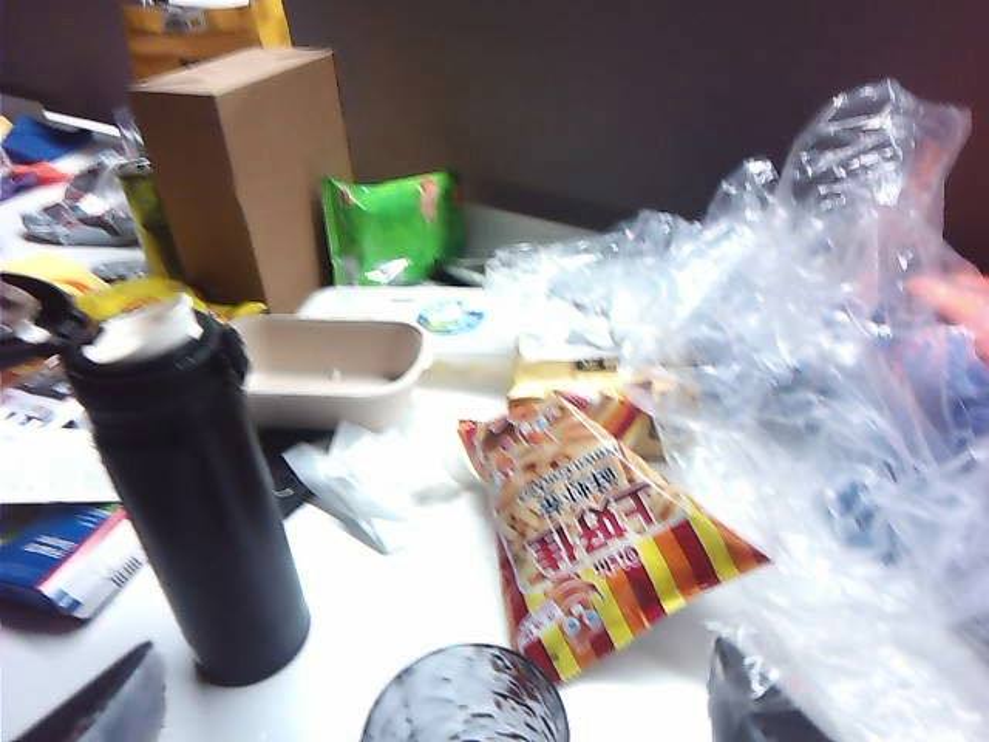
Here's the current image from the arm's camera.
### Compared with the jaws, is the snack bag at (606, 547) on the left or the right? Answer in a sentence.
With the gripper as reference, the snack bag at (606, 547) sits to the right.

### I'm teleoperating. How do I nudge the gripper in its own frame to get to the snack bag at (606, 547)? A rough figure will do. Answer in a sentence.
The gripper should go 6 centimeters right, 20 centimeters down and 21 centimeters forward.

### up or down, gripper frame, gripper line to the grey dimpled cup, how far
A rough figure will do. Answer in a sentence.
Relative to where the jaws point in the wrist view, the grey dimpled cup is 19 centimeters down.

